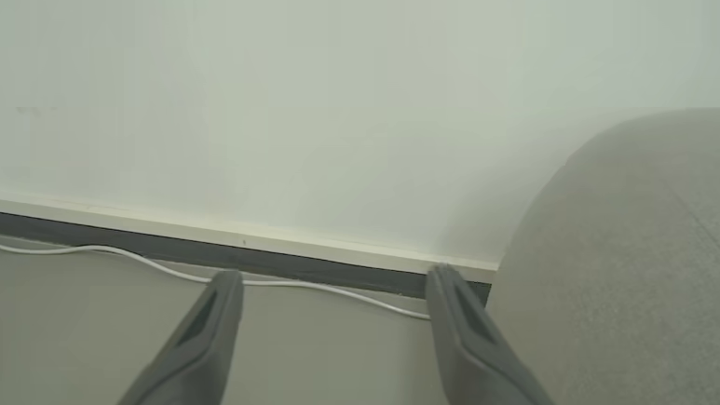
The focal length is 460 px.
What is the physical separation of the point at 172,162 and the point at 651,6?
20.42 inches

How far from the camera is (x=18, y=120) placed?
1.834 feet

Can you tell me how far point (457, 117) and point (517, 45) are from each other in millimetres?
86

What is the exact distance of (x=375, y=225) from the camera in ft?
1.924

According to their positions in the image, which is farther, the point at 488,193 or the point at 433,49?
the point at 488,193

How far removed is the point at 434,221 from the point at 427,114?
0.455 feet

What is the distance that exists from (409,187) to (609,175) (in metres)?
0.277

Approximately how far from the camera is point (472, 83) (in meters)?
0.474

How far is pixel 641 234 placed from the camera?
0.772ft

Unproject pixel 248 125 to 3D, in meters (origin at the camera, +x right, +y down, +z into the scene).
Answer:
(-0.129, -0.088, 0.527)

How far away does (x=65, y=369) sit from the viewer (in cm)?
47.8

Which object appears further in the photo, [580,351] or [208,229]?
[208,229]

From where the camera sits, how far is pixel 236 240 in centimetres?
61.0

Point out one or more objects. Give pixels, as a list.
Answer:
- white cable [106,249]

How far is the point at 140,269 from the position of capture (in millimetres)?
627

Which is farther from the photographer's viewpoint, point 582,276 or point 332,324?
point 332,324

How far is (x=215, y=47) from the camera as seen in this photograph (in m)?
0.481

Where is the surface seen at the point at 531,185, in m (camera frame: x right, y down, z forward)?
(0.189, -0.018, 0.531)
